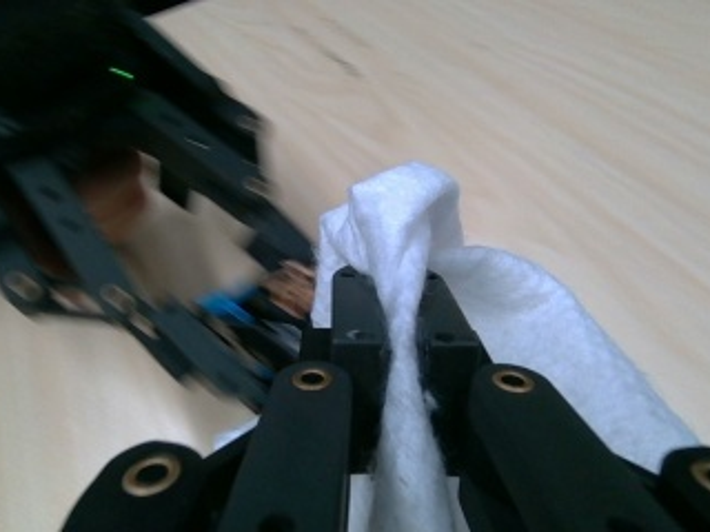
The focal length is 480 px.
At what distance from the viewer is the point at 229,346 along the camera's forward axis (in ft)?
0.45

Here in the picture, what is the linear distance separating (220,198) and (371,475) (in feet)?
0.36

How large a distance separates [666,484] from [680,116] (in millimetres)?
263

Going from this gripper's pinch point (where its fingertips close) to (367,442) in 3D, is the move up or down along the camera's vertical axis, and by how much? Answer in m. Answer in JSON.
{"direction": "down", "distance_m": 0.021}

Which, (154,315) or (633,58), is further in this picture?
(633,58)

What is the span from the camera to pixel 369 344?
0.243 feet

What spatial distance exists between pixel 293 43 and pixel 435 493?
0.34m

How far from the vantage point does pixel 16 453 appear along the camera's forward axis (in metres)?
0.18

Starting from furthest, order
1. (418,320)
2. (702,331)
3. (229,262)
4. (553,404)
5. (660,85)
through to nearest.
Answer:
(660,85) → (229,262) → (702,331) → (418,320) → (553,404)

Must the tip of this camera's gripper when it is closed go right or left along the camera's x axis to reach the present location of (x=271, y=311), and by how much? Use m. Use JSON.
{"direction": "left", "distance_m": 0.029}

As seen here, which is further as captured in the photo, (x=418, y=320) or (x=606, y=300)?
(x=606, y=300)

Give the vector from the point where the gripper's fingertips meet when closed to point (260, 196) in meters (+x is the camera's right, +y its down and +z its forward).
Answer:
(-0.034, -0.028, 0.037)

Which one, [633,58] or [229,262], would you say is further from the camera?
[633,58]

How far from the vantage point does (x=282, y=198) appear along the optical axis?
24.9 cm

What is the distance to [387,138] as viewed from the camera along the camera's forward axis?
270mm

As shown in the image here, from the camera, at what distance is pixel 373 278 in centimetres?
9.1

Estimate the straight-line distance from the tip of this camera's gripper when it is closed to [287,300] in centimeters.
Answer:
4.1

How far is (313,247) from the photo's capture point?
14.9 centimetres

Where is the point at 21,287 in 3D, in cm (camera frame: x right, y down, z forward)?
(-8.7, 0.6, 12.2)

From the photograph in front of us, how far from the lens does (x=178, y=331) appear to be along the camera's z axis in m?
0.13

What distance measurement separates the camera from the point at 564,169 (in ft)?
0.79

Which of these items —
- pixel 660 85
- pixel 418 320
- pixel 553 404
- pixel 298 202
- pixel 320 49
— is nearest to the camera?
pixel 553 404

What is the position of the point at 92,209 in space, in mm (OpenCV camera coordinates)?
(-95, -20, 169)

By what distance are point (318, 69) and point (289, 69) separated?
0.067ft

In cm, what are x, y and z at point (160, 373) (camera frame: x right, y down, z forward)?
(-7.9, 4.4, 19.2)

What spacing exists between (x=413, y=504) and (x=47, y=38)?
0.470 feet
